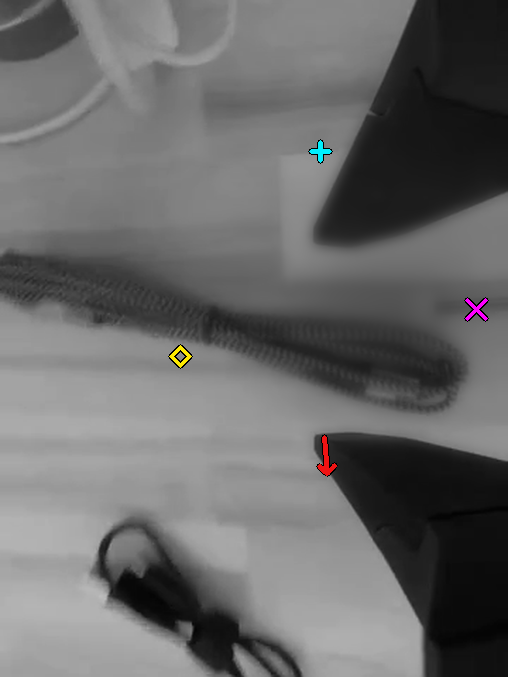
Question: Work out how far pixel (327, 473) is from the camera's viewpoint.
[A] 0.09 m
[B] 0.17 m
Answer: B

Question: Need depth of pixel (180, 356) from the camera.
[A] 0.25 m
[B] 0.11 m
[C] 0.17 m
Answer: C

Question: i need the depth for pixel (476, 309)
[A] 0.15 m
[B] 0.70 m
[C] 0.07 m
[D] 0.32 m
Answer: A

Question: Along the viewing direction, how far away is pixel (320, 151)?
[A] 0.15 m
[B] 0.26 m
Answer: A

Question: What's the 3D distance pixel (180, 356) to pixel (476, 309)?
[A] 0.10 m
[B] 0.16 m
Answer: A

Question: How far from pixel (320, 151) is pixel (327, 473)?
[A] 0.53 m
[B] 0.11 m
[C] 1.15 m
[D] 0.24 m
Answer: B

